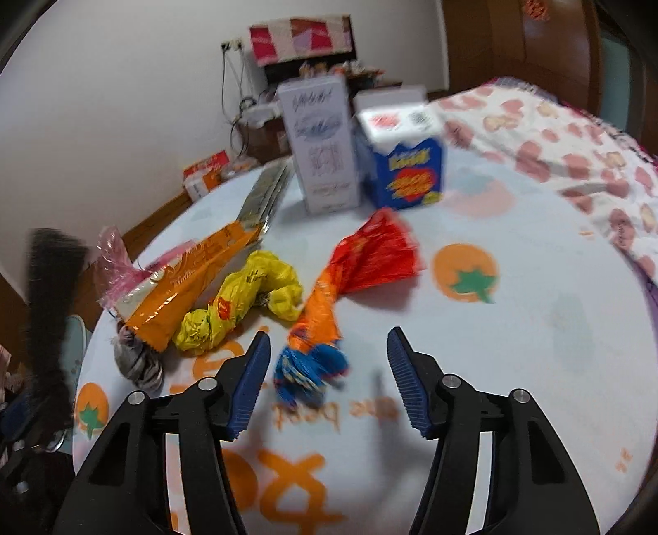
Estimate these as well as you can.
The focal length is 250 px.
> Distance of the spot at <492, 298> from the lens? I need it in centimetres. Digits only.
15.4
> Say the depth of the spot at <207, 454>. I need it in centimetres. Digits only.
4.3
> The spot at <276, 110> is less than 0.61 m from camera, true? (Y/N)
N
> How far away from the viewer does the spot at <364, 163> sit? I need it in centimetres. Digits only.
22.0
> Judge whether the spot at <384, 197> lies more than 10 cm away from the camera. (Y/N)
Y
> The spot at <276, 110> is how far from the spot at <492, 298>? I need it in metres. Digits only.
1.627
